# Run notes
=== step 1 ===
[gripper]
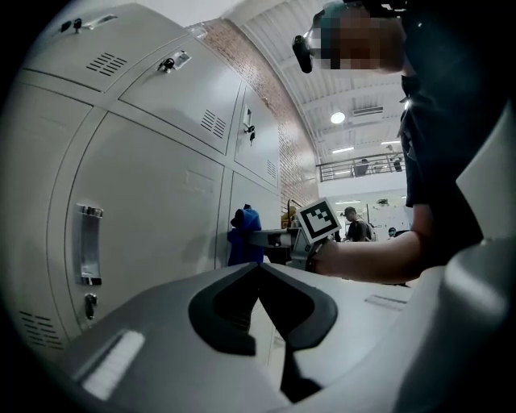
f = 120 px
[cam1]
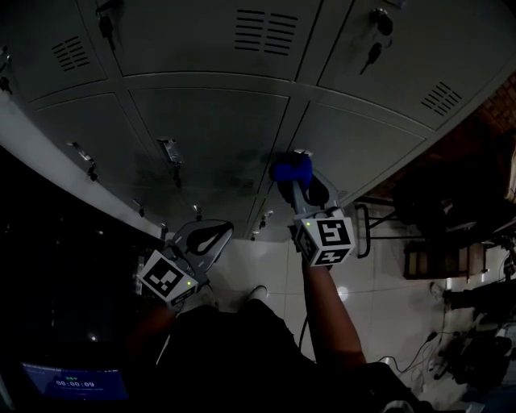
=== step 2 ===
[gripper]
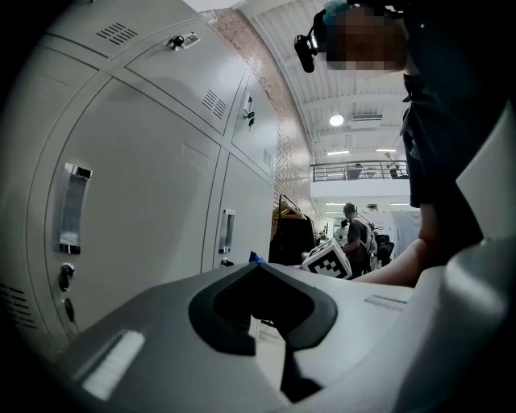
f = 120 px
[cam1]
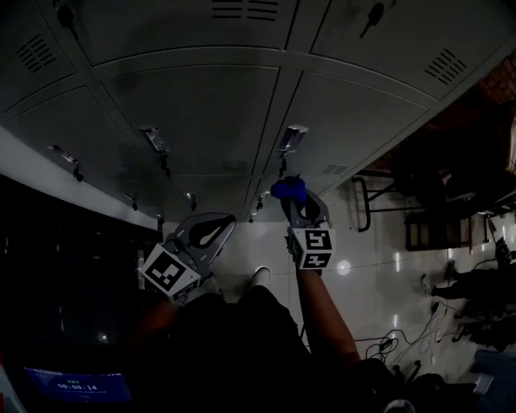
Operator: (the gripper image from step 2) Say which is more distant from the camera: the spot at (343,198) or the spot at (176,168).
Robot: spot at (343,198)
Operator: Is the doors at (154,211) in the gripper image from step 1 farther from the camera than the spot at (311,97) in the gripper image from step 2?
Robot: No
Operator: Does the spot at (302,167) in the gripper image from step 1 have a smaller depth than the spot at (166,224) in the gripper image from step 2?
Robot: No
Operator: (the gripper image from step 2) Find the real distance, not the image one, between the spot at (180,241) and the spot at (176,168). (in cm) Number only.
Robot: 12.5
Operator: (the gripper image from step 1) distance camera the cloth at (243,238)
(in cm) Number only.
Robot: 25.1
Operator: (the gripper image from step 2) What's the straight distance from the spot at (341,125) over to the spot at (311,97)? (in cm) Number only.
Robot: 158.0
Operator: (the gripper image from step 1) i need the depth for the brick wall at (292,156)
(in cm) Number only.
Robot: 213.8
